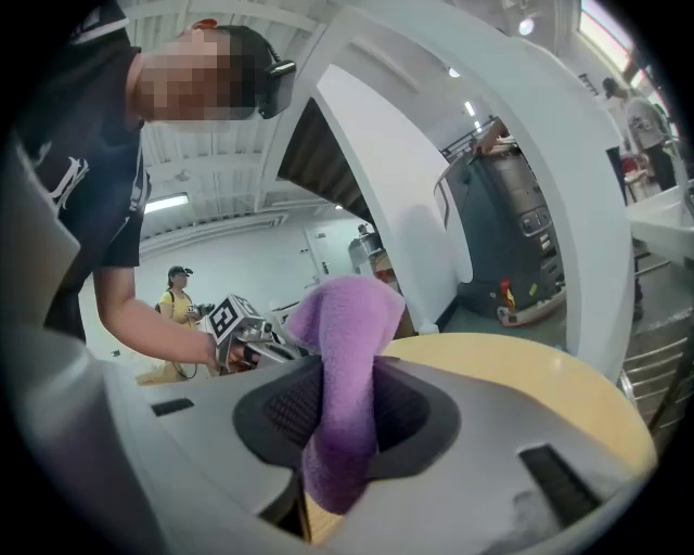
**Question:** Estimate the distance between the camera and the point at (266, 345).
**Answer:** about 26 centimeters

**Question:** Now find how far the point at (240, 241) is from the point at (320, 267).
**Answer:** about 186 centimeters

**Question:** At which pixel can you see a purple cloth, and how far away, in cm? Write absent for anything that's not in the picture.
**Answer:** (350, 358), 9 centimeters

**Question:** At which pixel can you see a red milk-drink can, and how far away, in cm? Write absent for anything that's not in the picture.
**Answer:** absent

